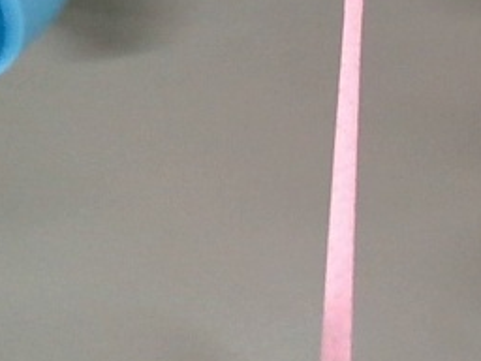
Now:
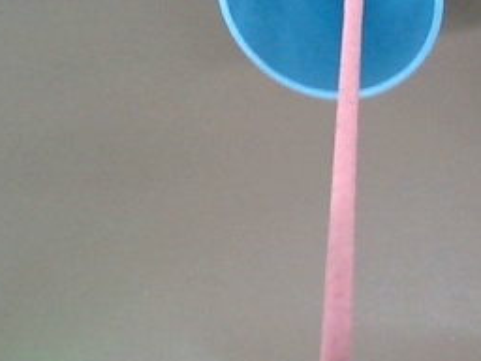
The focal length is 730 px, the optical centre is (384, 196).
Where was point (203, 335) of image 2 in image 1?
out of view
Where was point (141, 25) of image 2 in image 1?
out of view
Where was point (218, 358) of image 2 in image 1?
out of view
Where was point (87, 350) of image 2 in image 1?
out of view
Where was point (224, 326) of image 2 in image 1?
out of view
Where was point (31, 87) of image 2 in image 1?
out of view
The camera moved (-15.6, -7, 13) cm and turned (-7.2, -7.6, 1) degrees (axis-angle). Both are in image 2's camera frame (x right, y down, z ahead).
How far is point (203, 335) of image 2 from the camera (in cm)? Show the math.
In image 1: out of view, so can't triangulate
Depth: about 53.3 cm
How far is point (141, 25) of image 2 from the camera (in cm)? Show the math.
In image 1: out of view, so can't triangulate
Depth: about 37.9 cm
